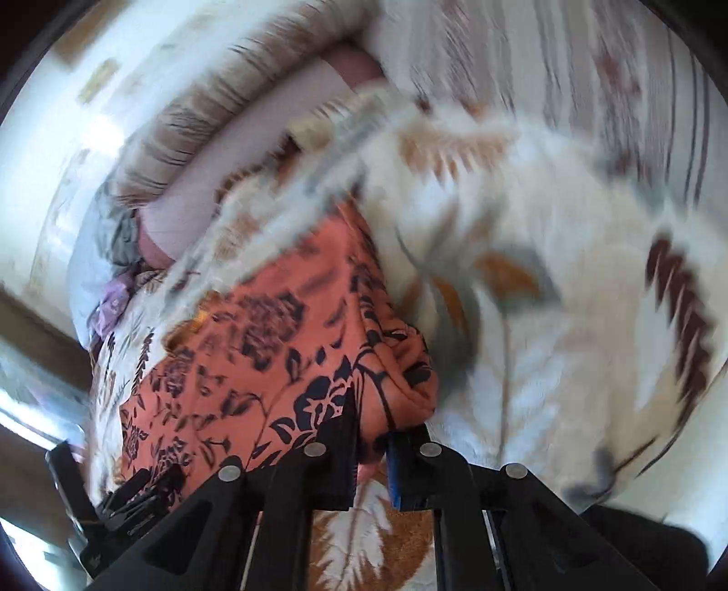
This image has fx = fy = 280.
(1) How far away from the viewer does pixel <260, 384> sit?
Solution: 20.7 centimetres
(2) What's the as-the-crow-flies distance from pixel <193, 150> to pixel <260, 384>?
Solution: 51.5 centimetres
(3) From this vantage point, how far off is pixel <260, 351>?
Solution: 22.5 centimetres
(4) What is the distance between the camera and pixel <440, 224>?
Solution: 22.1 centimetres
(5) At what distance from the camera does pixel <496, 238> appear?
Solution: 18.9 centimetres
